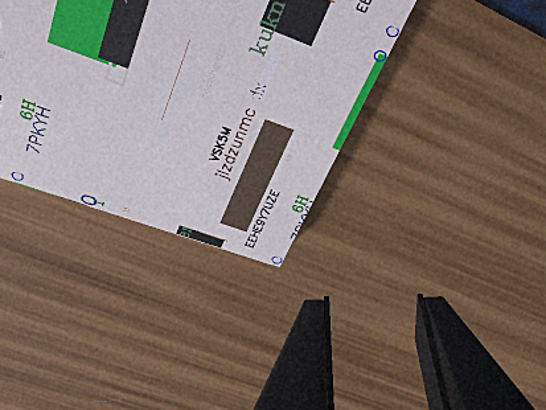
Judging by depth only, is the book near [132, 37] nearer to the viewer than the spot at pixel [443, 273]? Answer yes or no.
yes
Of the two, the spot at pixel [143, 164] and the spot at pixel [41, 311], which is closest to the camera?
the spot at pixel [143, 164]
Is it the case that the spot at pixel [246, 82] lies farther from the camera than the spot at pixel [20, 270]? Answer yes or no.
no
Measure how far the book near [132, 37] and the spot at pixel [246, 82] are from each other. (in millimetres)
37mm
How far apart are the spot at pixel [187, 195] and the spot at pixel [20, 270] in real space, point to point in millimetres?
82mm
